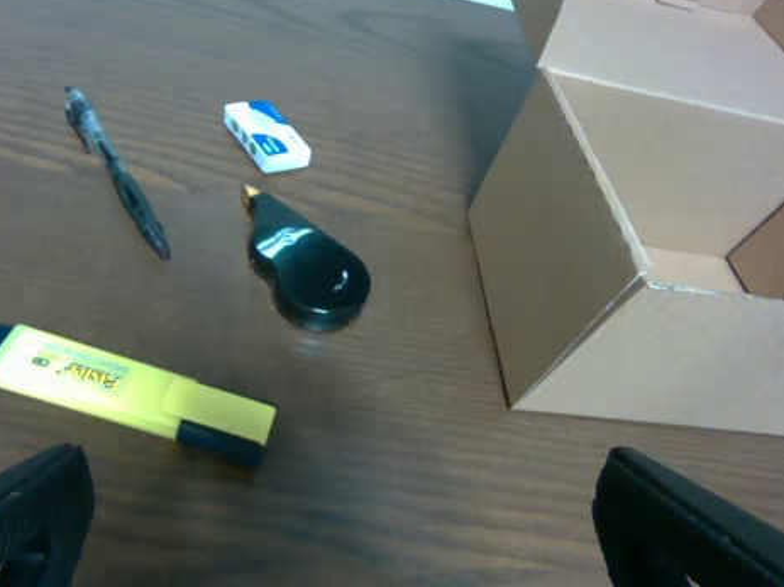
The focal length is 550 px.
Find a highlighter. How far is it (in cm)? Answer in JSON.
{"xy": [27, 361], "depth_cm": 20.6}
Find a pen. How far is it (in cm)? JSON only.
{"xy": [82, 115], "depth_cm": 30.7}
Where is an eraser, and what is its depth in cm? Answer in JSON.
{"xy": [270, 139], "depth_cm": 31.7}
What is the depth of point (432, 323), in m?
0.279
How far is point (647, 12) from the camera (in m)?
0.341
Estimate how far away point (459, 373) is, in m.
0.264
